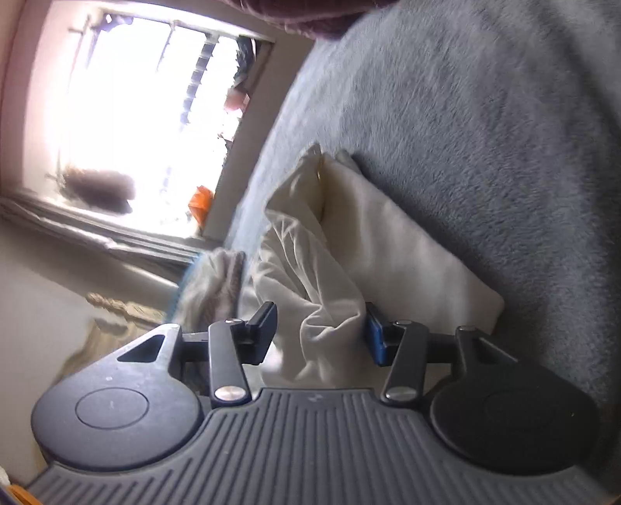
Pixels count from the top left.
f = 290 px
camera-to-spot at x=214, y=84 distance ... 7 ft
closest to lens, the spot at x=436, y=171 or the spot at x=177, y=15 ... The spot at x=436, y=171
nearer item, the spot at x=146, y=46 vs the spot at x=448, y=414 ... The spot at x=448, y=414
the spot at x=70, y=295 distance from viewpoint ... 5 ft
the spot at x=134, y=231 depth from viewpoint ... 6 ft
